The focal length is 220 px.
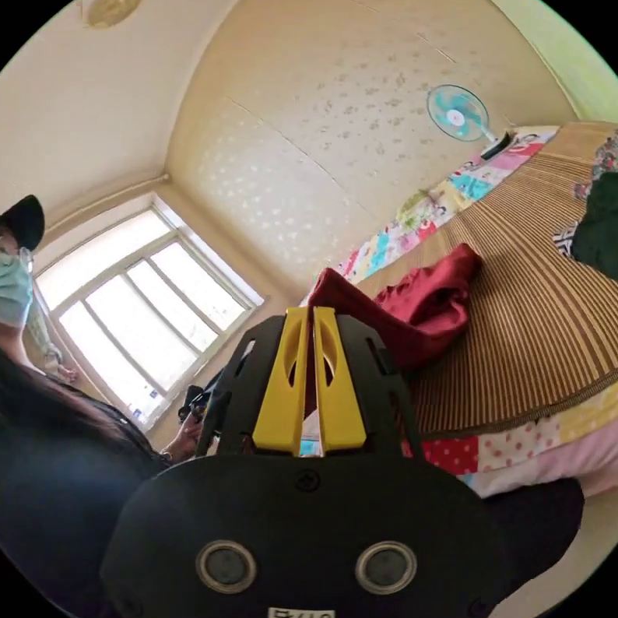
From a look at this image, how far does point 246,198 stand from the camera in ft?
7.131

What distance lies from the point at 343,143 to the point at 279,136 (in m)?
0.607

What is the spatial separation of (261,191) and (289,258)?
81.1cm

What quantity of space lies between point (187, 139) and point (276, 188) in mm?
1350

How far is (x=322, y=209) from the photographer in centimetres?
197.3

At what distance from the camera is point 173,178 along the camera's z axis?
2.331m

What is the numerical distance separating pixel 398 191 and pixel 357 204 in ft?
1.257

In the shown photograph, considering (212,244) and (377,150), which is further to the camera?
(212,244)

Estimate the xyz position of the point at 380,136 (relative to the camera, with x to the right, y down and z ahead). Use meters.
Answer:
(0.561, -1.355, 1.377)

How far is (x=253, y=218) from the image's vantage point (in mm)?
2316

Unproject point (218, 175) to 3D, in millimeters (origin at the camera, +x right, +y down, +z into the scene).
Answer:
(-1013, -1502, 2099)

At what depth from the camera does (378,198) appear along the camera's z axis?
1.696 m

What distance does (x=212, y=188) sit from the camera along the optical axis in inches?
87.98

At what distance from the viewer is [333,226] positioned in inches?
80.12

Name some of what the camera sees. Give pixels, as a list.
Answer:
- window [143,313]
- fan [458,112]

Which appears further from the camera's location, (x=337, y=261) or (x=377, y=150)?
(x=337, y=261)

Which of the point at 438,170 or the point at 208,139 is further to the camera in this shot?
the point at 208,139

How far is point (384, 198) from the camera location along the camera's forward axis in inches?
66.08
